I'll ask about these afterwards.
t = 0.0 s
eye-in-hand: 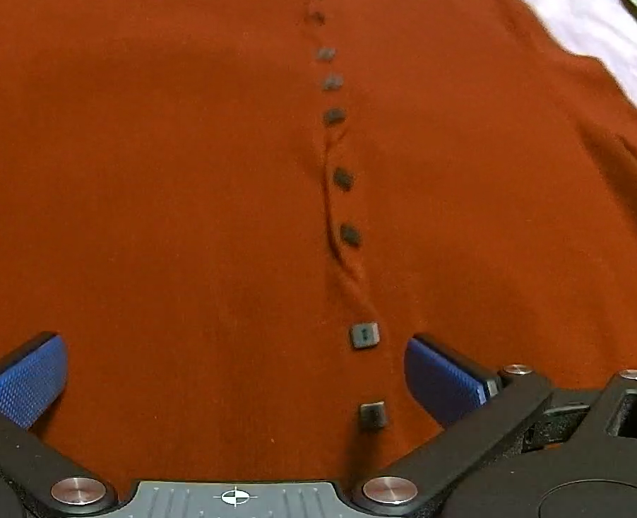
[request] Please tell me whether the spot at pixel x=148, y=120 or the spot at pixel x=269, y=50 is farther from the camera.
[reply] The spot at pixel x=269, y=50.
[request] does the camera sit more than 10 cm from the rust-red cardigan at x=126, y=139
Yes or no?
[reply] Yes.
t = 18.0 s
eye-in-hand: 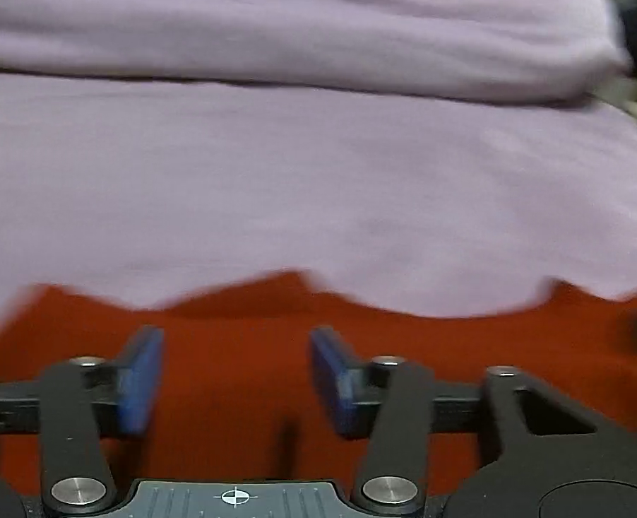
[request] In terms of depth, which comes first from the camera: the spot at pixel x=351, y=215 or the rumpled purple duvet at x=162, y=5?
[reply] The spot at pixel x=351, y=215.
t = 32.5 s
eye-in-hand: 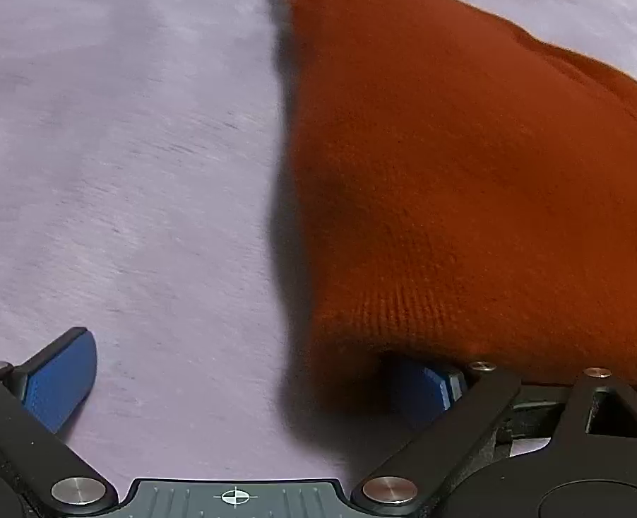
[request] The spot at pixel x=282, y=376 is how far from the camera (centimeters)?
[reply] Approximately 15.7 cm.
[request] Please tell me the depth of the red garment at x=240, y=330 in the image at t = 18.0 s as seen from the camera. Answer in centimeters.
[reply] Approximately 22.4 cm.
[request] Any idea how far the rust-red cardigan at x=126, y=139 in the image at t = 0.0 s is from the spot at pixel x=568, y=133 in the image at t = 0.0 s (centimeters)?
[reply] Approximately 29.5 cm.
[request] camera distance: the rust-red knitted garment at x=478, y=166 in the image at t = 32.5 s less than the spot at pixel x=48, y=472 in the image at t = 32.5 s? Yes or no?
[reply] No.
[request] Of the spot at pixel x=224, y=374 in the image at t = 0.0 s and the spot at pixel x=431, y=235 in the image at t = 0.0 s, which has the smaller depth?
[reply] The spot at pixel x=224, y=374 in the image at t = 0.0 s.
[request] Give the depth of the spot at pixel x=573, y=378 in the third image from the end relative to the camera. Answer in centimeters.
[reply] Approximately 22.4 cm.
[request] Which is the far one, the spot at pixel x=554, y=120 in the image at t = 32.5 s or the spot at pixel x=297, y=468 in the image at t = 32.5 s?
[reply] The spot at pixel x=554, y=120 in the image at t = 32.5 s.
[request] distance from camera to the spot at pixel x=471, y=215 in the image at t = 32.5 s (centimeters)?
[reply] Approximately 13.9 cm.
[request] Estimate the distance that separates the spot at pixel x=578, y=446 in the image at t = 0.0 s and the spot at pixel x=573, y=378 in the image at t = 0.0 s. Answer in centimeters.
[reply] Approximately 17.3 cm.
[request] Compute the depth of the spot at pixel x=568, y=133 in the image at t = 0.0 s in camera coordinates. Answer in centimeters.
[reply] Approximately 34.0 cm.
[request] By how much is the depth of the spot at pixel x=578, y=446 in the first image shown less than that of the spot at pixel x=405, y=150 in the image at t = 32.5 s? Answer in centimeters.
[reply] 7.1 cm.
